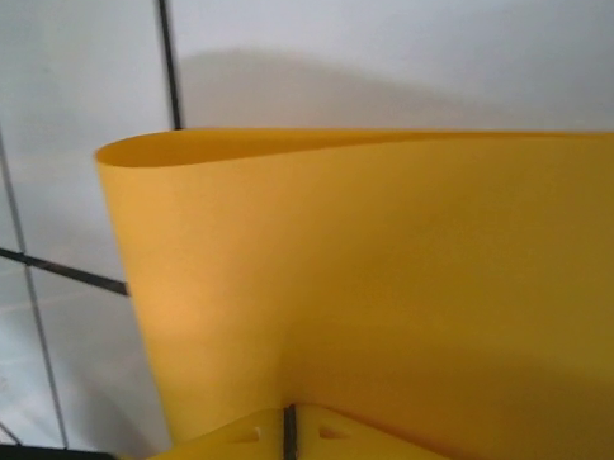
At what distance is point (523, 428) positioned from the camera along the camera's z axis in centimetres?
6.8

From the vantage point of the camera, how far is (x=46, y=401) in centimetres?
19.0

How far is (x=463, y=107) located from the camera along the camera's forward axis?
0.206ft

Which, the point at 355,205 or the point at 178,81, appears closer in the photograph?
the point at 355,205

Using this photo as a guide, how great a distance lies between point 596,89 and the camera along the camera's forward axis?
0.054 metres

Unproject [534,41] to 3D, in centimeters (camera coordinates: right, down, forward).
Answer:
(2.5, -2.1, 5.7)

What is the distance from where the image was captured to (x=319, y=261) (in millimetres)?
80

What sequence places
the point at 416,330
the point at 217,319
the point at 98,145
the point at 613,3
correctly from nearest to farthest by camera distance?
the point at 613,3
the point at 416,330
the point at 217,319
the point at 98,145

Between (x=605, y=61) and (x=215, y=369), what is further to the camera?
(x=215, y=369)

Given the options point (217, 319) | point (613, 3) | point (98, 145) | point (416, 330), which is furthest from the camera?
point (98, 145)

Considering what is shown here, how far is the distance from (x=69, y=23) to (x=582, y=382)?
0.126 metres

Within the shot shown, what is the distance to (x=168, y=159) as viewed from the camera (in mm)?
94

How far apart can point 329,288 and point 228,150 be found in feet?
0.097

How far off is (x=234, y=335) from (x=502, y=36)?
0.217ft

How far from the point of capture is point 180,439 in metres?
0.115

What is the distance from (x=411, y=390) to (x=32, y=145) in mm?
130

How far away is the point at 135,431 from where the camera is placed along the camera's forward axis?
0.470 ft

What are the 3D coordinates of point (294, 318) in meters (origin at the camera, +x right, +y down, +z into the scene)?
(-0.002, 0.015, 0.086)

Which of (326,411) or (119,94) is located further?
(119,94)

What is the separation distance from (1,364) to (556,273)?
239 millimetres

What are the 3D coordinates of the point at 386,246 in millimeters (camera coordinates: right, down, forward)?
(11, 2, 73)

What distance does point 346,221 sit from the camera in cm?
7.6
